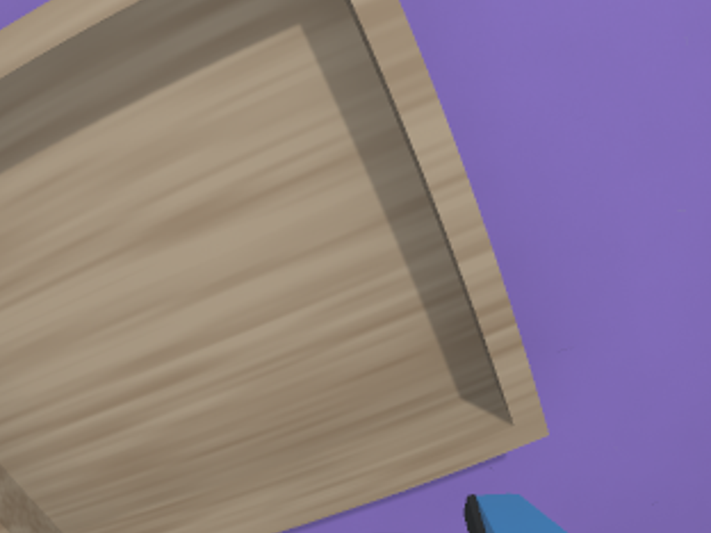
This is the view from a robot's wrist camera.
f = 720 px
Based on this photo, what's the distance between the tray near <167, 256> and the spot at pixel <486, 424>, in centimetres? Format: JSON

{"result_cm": 7.7}

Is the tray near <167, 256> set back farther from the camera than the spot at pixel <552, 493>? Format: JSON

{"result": false}

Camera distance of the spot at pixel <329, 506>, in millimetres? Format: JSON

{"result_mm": 156}

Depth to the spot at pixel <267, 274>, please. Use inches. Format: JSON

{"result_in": 5.7}

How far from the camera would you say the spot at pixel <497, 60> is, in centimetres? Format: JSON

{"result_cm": 13.1}

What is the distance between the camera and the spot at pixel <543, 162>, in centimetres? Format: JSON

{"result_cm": 14.2}

